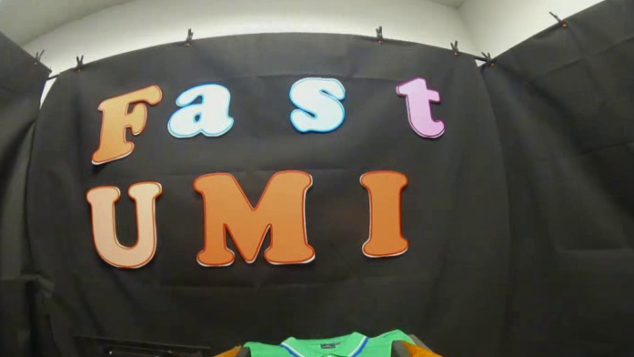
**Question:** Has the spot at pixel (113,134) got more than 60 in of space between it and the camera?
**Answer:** no

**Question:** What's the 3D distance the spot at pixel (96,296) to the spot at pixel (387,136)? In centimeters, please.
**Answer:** About 122.9 cm, straight-line.

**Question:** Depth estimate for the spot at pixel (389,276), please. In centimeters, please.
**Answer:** Somewhere near 87.6 cm.

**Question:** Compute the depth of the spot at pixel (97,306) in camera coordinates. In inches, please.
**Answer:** It's 28.4 in away.

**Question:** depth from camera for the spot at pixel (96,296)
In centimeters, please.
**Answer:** The depth is 73.1 cm.

